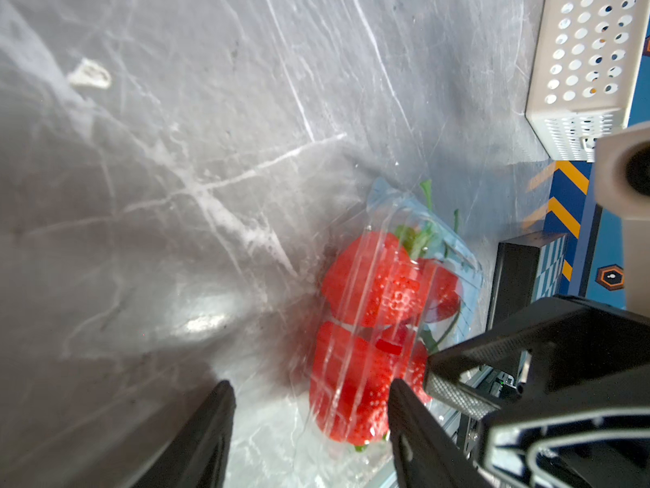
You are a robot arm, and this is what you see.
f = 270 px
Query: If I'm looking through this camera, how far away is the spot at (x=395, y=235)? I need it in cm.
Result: 12.2
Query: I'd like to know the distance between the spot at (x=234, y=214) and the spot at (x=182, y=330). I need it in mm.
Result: 38
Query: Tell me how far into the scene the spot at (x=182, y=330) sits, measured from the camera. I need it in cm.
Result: 8.5
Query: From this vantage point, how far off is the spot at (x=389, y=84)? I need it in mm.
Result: 140
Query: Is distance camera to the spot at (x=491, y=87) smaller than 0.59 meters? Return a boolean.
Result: true
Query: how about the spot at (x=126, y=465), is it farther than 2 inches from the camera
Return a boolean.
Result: true
